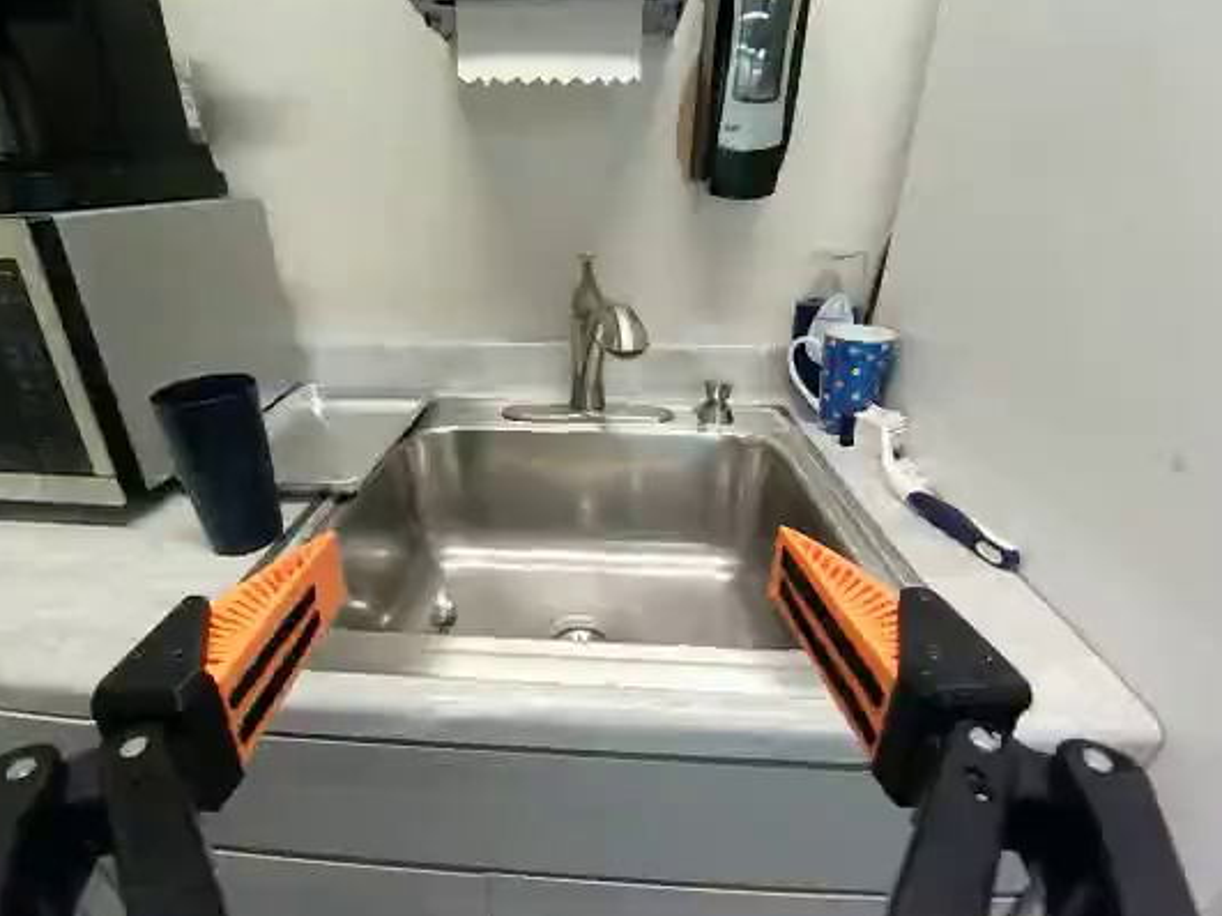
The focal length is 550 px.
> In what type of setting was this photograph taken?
The photograph was taken in a kitchen or break-room area with a sink set into a countertop.
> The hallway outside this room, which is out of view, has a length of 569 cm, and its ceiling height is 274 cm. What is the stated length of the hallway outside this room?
The stated length of the hallway is 569 cm.
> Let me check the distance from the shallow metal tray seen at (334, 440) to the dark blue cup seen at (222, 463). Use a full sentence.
The shallow metal tray seen at (334, 440) and the dark blue cup seen at (222, 463) sit about 26.4 cm from each other.
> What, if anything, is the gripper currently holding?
Nothing; it is empty.
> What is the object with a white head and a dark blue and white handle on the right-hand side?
It is a cleaning brush.
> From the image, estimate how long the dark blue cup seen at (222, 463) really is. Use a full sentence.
Measured end to end, the dark blue cup seen at (222, 463) is approximately 18.6 cm.
